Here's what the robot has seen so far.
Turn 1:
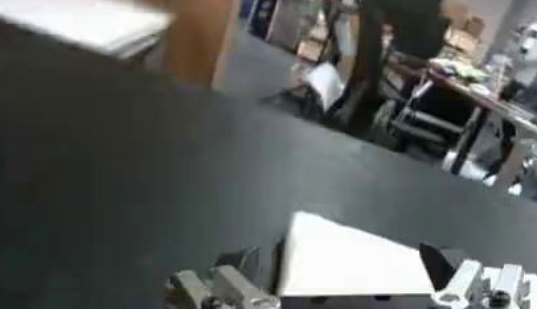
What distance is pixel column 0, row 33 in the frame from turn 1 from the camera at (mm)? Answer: 514 mm
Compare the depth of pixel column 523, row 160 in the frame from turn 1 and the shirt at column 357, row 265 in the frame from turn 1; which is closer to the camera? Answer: The shirt at column 357, row 265 in the frame from turn 1
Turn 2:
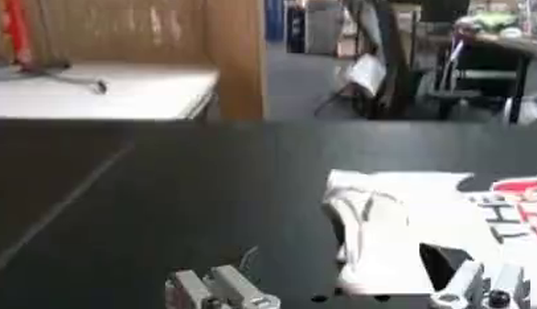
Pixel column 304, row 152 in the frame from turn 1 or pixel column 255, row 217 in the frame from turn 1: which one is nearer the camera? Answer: Pixel column 255, row 217 in the frame from turn 1
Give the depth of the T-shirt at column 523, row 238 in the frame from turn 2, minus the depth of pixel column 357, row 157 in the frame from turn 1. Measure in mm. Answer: -144 mm
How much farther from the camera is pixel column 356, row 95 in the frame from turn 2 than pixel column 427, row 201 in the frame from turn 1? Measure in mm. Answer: 3418 mm
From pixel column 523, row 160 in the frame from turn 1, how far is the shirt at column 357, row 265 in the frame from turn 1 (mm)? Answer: 1748 mm
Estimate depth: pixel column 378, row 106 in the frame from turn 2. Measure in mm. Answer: 2038 mm
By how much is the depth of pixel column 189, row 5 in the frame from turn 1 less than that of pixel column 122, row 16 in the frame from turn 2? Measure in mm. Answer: 324 mm
